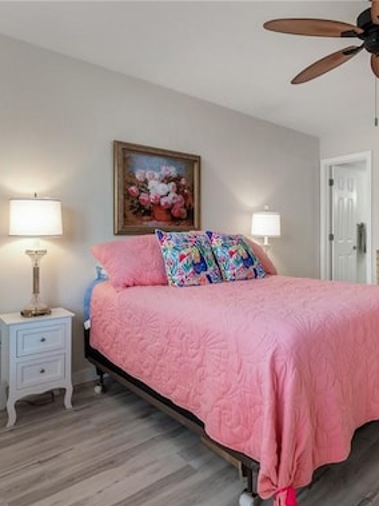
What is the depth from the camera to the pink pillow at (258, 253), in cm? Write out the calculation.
Edges: (248, 236), (272, 275)
Physical size parallel to the image plane: about 40.4 cm
Size in the image = sqrt((272 - 248)^2 + (275 - 236)^2) = 46 px
Focal length: about 370 px
Distance = focal length * physical size / size in the image = 370 * 40.4 / 46 = 325.0 cm
